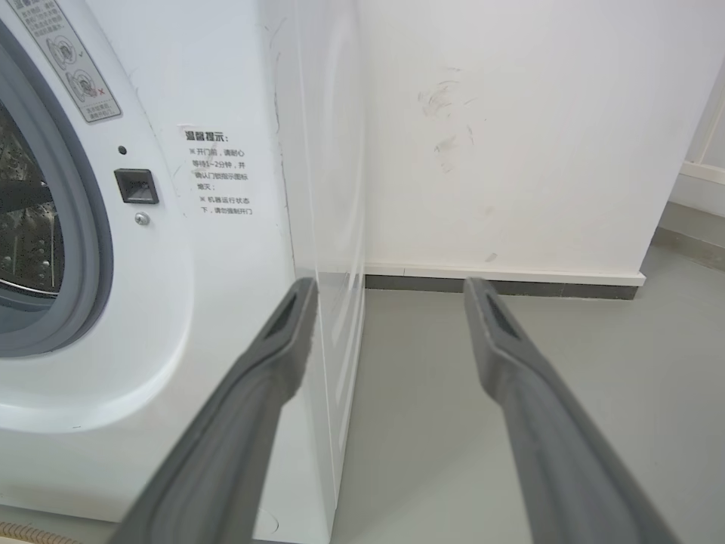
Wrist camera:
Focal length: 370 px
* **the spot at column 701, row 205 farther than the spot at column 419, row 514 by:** 674 millimeters
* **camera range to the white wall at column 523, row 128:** 747 millimeters
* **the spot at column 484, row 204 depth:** 845 millimeters
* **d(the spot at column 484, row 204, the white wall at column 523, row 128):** 179 millimeters
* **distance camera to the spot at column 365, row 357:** 792 millimeters
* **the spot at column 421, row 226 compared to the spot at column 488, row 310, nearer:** the spot at column 488, row 310
